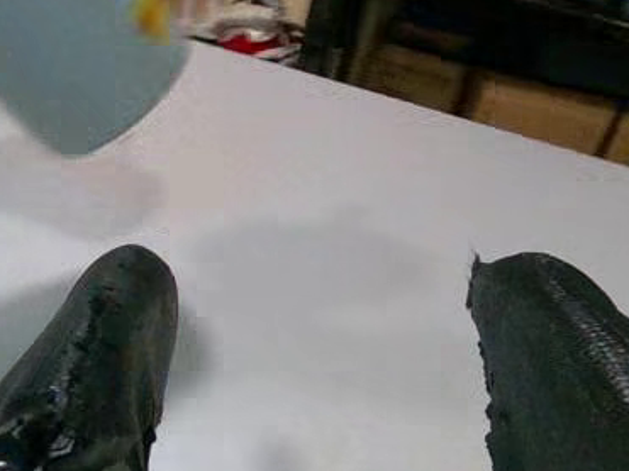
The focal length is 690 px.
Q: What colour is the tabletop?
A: The tabletop is white.
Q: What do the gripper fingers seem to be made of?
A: Dark rubber or plastic
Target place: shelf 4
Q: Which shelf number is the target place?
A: The target place is shelf 4.
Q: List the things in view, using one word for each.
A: Table, fingers, boxes, shadows
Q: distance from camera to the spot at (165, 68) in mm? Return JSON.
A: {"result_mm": 274}
